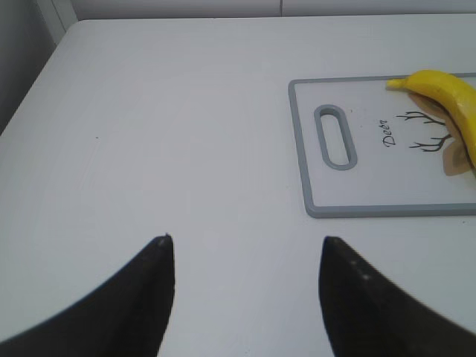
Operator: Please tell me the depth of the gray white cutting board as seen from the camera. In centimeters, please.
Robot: 41.2 cm.
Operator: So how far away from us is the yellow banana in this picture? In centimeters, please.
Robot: 44.6 cm.
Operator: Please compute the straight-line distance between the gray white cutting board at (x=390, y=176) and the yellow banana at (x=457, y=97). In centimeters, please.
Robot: 13.9 cm.
